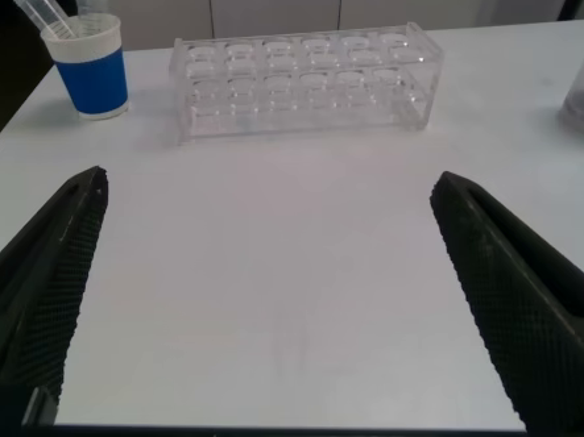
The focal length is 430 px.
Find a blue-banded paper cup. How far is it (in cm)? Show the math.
Position in the image: (86, 55)
Edges: (83, 37), (108, 116)
Apparent size = sqrt((108 - 83)^2 + (116 - 37)^2) = 83 px
Physical size ≈ 8.6 cm
Depth = focal length * physical size / apparent size = 430 * 8.6 / 83 = 44.6 cm
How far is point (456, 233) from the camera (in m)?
0.11
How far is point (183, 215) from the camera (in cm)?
33.6
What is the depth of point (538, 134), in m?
0.39
